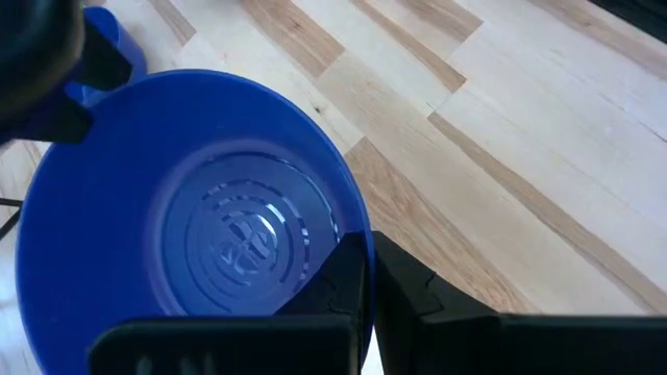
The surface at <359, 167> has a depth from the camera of 28 centimeters.
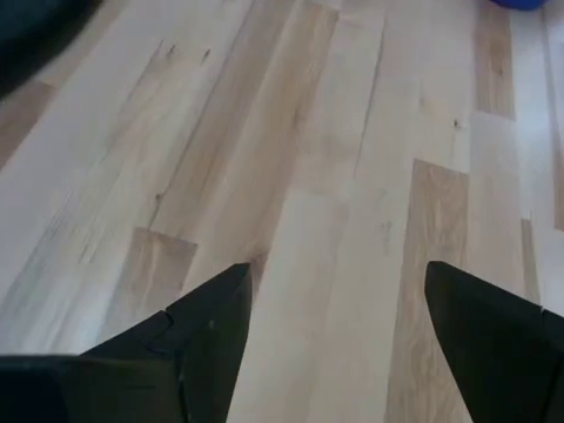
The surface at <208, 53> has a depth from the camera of 32 centimeters.
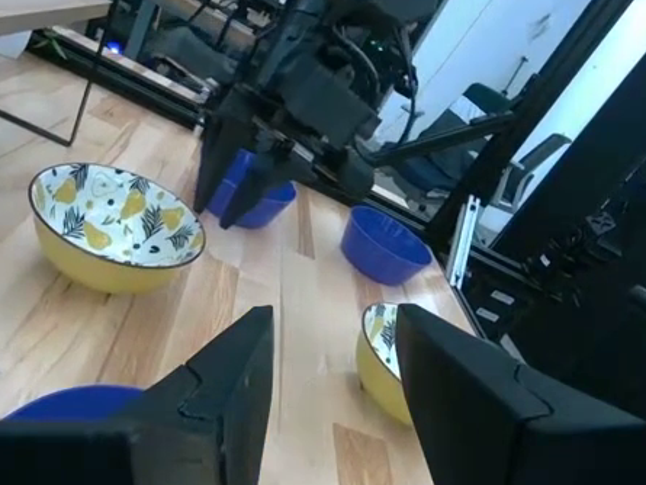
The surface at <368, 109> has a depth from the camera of 31 centimeters.
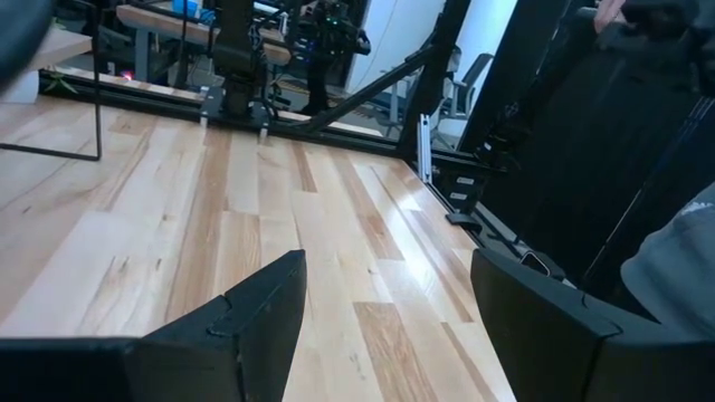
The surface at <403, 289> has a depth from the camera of 40 centimeters.
